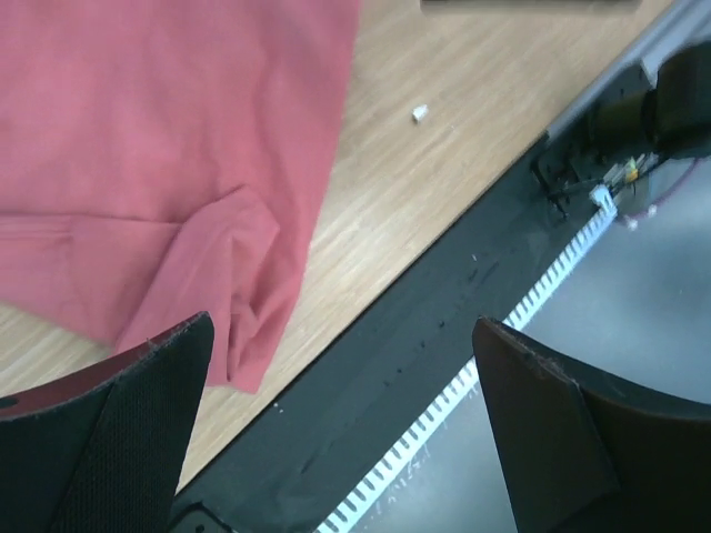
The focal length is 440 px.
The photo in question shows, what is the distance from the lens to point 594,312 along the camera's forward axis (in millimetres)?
472

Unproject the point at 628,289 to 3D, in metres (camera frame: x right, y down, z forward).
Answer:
(0.310, 0.023, 0.494)

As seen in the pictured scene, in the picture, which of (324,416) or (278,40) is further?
(324,416)

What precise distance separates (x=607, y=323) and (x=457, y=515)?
0.860ft

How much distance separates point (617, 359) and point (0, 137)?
588mm

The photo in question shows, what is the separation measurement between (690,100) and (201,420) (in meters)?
0.449

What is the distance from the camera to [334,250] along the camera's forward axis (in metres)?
0.354

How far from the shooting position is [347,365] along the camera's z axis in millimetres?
357

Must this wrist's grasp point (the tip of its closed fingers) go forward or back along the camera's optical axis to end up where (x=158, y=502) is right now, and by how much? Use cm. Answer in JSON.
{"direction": "back", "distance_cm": 4.6}

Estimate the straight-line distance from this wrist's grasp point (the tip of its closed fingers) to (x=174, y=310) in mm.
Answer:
171

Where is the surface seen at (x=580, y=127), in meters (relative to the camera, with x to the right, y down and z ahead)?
(0.231, -0.147, 0.447)

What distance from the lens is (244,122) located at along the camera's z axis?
1.057ft

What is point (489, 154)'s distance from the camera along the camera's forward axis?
0.414 metres

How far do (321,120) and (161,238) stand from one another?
15.0 centimetres

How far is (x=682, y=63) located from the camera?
34.9 cm

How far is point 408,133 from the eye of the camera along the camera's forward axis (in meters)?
0.378

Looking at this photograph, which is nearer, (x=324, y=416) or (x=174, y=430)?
(x=174, y=430)

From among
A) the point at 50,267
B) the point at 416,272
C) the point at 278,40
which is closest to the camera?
the point at 50,267

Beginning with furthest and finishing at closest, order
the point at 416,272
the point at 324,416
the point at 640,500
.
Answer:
the point at 416,272
the point at 324,416
the point at 640,500

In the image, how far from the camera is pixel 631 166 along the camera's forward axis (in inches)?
18.97

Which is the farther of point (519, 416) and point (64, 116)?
point (64, 116)

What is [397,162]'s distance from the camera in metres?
0.375

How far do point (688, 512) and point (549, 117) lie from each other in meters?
0.454

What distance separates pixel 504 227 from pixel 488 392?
31.5 centimetres

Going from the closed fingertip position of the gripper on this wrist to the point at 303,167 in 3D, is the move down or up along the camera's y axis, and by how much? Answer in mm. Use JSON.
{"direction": "up", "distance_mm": 97}

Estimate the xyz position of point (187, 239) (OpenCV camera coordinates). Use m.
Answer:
(-0.112, -0.020, 0.288)

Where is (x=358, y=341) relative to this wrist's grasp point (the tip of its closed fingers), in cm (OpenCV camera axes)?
(0.5, 4.2, 21.2)
